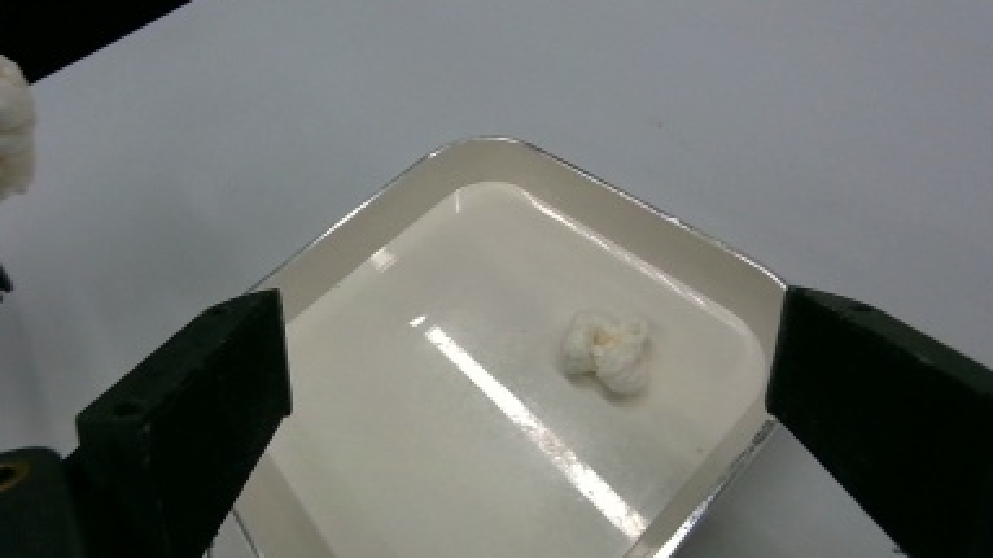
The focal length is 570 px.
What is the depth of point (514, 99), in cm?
26.3
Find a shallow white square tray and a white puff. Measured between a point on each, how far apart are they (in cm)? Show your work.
Shallow white square tray: at (460, 468), depth ≈ 15.9 cm
White puff: at (605, 341), depth ≈ 16.2 cm
Difference across the image ≈ 5.5 cm
Depth difference = 16.2 - 15.9 = 0.3 cm
Distance = sqrt(difference across the image^2 + depth difference^2) = sqrt(5.5^2 + 0.3^2) = 5.5 cm
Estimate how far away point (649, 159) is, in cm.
21.9
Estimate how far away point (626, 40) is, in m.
0.27
